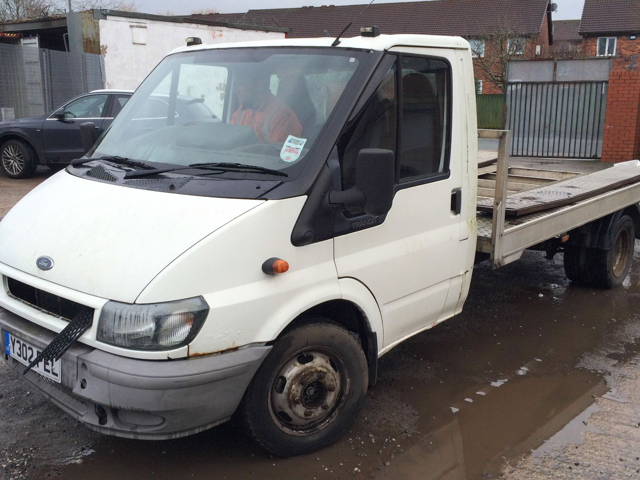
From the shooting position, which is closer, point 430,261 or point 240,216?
point 240,216

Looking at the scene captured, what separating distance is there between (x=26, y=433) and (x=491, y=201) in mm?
3760

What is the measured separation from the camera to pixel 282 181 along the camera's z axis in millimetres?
3164

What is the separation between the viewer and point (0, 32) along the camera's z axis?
20901mm

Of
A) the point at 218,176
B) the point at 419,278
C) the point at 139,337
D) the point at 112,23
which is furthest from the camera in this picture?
the point at 112,23

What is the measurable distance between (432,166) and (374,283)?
859 millimetres

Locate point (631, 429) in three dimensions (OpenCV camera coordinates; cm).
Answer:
(185, 112, 378)

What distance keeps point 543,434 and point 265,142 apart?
7.63 feet

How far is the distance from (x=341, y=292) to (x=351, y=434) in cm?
89

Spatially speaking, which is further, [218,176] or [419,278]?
[419,278]

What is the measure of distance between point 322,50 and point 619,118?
44.5 feet

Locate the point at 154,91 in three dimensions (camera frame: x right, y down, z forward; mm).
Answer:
(-1070, -963, 4172)

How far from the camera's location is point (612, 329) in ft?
17.9

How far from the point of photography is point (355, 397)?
3519mm

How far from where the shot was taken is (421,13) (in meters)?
45.8

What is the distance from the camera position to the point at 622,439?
3664 mm

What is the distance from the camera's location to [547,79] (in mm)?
25502

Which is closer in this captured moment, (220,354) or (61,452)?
(220,354)

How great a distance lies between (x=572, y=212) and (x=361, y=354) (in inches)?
103

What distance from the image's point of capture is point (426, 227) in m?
3.86

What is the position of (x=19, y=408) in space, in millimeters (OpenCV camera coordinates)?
(-1823, 1019, 3923)

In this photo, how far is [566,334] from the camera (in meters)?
5.35

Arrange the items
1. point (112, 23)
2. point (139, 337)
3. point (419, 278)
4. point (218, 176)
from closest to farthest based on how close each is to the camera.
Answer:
point (139, 337), point (218, 176), point (419, 278), point (112, 23)
